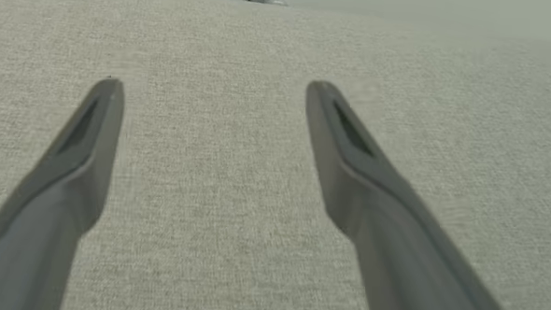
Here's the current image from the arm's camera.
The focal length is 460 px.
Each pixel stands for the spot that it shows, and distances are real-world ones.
Quick check: how far is pixel 422,260 from pixel 231,129? No need to be exact.

Roughly 19 cm

Is pixel 200,255 farther from the camera than pixel 50,102, or is it the other way around?

Pixel 50,102

If you measured straight from pixel 216,211 to pixel 200,255 with a ruler, what would you get? No need to be exact.

Roughly 2 cm

